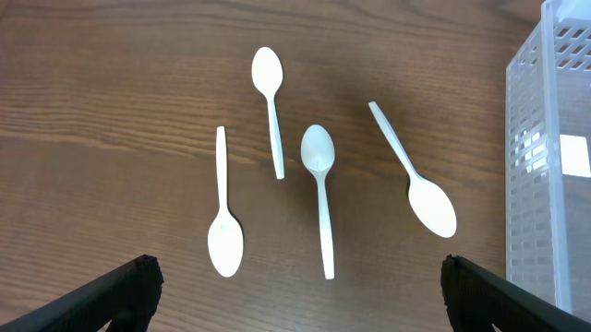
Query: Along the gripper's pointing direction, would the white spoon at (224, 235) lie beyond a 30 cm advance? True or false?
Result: False
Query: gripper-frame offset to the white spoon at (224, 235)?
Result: Shift 7.6 cm to the left, 13.3 cm down and 18.2 cm forward.
